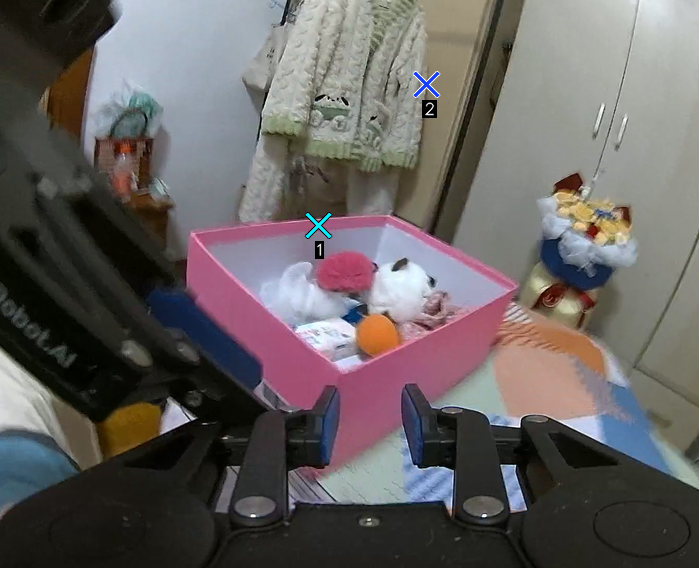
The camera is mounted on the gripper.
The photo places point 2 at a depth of 48.9 inches.
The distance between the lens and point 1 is 17.1 inches.
